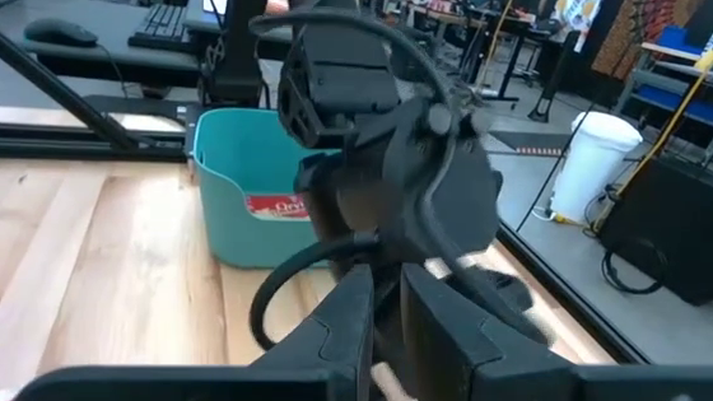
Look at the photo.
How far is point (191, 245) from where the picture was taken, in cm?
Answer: 45.6 centimetres.
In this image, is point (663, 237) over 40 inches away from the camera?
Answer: Yes.
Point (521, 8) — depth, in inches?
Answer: 159.4 inches.
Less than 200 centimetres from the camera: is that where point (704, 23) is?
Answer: No.
